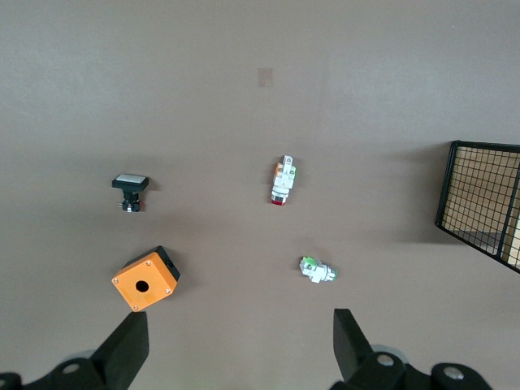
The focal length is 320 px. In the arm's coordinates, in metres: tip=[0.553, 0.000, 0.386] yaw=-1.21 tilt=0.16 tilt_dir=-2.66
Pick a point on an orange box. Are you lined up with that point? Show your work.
Orange box: at (147, 279)
Going straight down, the gripper lands at: (251, 178)
Offset right in the image ≈ -0.174 m
Offset up in the image ≈ -0.153 m
Image right, in the arm's axes = (cos(yaw), sin(yaw)) = (cos(-1.21), sin(-1.21)) = (0.353, -0.936)
Image up, in the arm's axes = (-sin(yaw), cos(yaw)) = (0.936, 0.353)
Move = offset right * image right + offset up * image up = -0.174 * (0.353, -0.936) + (-0.153) * (0.936, 0.353) = (-0.205, 0.109) m
New position = tip + move = (0.553, 0.000) + (-0.205, 0.109) = (0.348, 0.109) m
Length of the move = sqrt((-0.205)^2 + 0.109^2) = 0.232 m
Lined up (within 0.02 m)? 0.232 >= 0.02, so no
